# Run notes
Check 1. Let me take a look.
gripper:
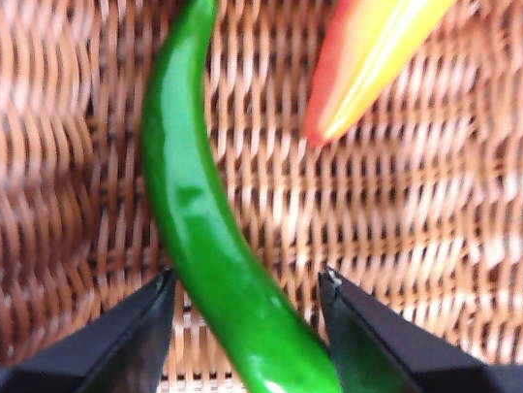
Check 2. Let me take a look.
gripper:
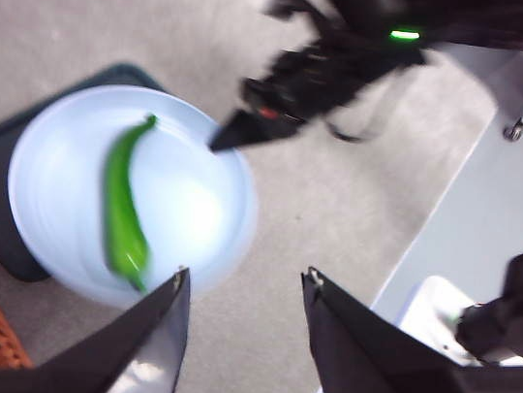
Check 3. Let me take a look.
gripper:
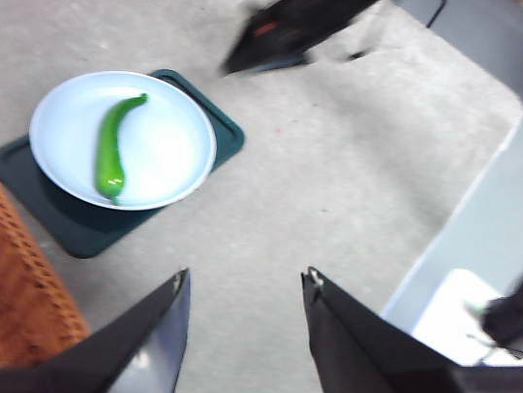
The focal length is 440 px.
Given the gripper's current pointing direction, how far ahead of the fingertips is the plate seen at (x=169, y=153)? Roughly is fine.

about 0.41 m

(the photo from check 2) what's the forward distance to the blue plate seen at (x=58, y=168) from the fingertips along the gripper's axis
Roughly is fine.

about 0.21 m

